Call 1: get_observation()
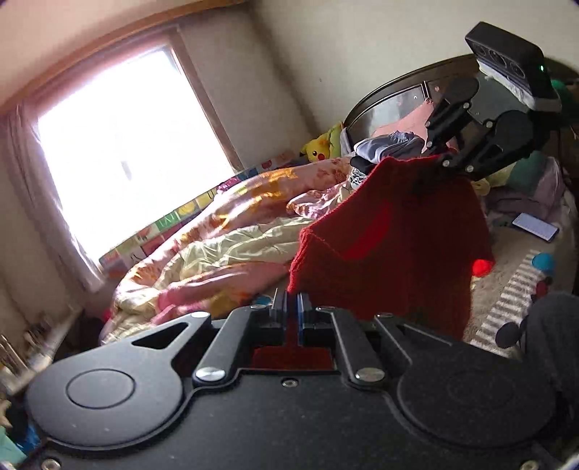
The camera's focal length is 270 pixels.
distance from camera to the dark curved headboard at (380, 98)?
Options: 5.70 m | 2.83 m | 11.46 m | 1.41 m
1.41 m
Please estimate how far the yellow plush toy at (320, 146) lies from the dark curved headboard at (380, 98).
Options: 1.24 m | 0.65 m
0.65 m
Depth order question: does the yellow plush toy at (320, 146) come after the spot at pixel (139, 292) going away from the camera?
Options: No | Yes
Yes
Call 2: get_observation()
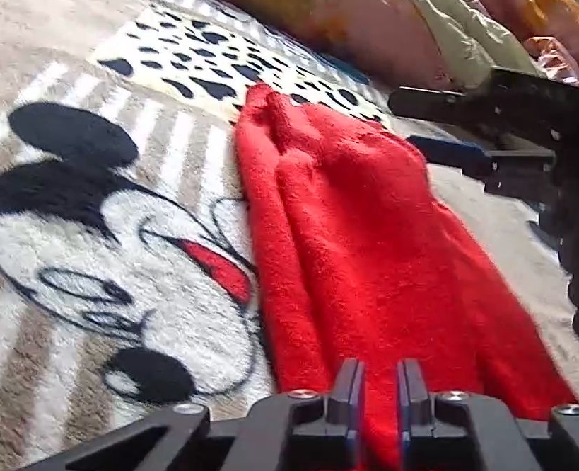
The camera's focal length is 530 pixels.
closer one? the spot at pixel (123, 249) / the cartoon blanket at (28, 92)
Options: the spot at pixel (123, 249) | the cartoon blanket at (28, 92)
the spot at pixel (123, 249)
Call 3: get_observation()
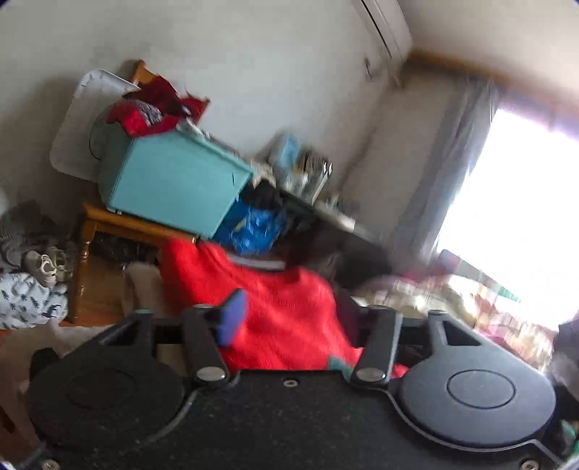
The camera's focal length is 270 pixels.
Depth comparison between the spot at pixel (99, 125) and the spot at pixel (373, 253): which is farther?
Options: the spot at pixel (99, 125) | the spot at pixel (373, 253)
the spot at pixel (373, 253)
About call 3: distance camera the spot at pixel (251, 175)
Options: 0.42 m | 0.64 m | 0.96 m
0.96 m
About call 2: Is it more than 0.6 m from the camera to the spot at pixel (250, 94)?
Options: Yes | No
No
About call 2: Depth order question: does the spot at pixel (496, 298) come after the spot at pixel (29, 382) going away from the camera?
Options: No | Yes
Yes
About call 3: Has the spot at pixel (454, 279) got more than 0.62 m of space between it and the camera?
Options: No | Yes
Yes
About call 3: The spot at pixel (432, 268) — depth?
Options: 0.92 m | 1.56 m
1.56 m
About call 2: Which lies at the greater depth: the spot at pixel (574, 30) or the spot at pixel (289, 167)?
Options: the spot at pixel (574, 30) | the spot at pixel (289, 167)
the spot at pixel (574, 30)
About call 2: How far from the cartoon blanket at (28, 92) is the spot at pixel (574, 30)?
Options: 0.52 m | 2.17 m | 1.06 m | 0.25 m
1.06 m
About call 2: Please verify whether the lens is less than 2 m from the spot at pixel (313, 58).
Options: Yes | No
Yes
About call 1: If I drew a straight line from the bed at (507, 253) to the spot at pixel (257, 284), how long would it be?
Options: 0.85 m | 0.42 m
0.85 m
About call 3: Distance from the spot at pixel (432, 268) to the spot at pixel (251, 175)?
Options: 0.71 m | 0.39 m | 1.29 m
1.29 m
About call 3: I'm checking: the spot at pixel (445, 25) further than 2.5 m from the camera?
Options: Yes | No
No
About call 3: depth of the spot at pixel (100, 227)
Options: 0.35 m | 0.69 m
0.69 m
